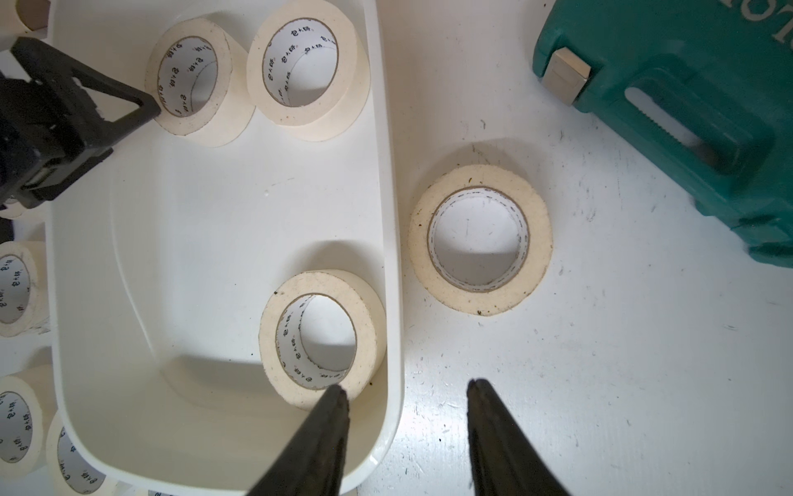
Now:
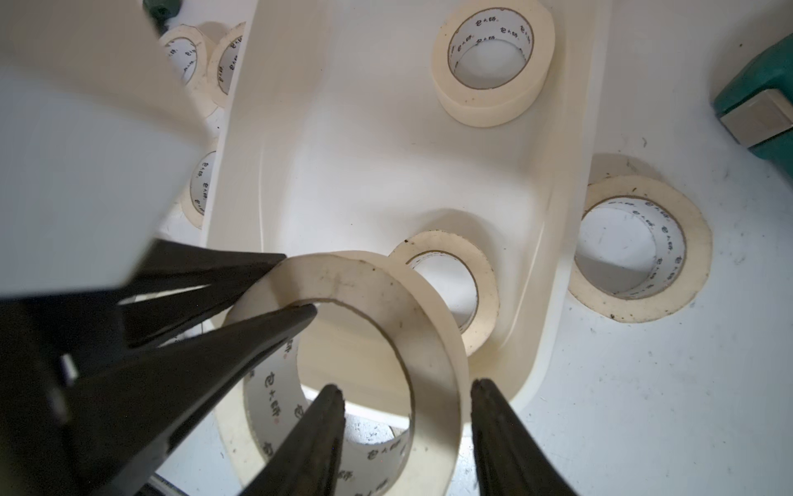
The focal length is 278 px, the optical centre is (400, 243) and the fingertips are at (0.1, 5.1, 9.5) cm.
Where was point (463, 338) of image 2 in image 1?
[344, 382]
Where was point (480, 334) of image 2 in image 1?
[365, 367]
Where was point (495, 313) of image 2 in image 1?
[374, 341]
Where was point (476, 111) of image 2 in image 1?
[311, 127]
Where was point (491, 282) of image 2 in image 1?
[363, 311]
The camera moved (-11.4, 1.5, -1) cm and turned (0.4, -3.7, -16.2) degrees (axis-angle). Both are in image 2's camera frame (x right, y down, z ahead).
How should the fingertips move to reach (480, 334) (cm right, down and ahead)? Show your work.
Same point in image 1: (365, 367)
Lens distortion: small
Without the rotation = (365, 367) rotated by (-0.4, 3.7, 16.2) degrees = (350, 356)
Shift in x = 350 - 480 = -130 px
Pixels from centre = 350 - 400 = -50 px
Depth = (focal length * move right - pixels from centre * move ahead) / shift = (278 * (-11.4) - (-50) * (-1)) / (-130) = (-3169.2 - 50) / (-130) = -3219.2 / (-130) = 24.8 cm
Right of the camera: about 7.1 cm
Down from the camera: about 7.6 cm
From the fingertips = (right, down, depth) - fingertips = (7.1, 7.6, 24.8) - (0.1, 5.1, 9.5) = (7.0, 2.5, 15.3) cm
If I closed now, would that point be between the fingertips? no
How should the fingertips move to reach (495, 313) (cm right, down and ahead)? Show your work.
Same point in image 1: (374, 341)
Lens distortion: small
Without the rotation = (374, 341) rotated by (-0.4, 3.7, 16.2) degrees = (365, 334)
Shift in x = 365 - 495 = -130 px
Pixels from centre = 365 - 400 = -35 px
Depth = (focal length * move right - pixels from centre * move ahead) / shift = (278 * (-11.4) - (-35) * (-1)) / (-130) = (-3169.2 - 35) / (-130) = -3204.2 / (-130) = 24.6 cm
Right of the camera: about 8.4 cm
Down from the camera: about 5.8 cm
From the fingertips = (right, down, depth) - fingertips = (8.4, 5.8, 24.6) - (0.1, 5.1, 9.5) = (8.3, 0.7, 15.1) cm
If I closed now, would that point be between the fingertips? no
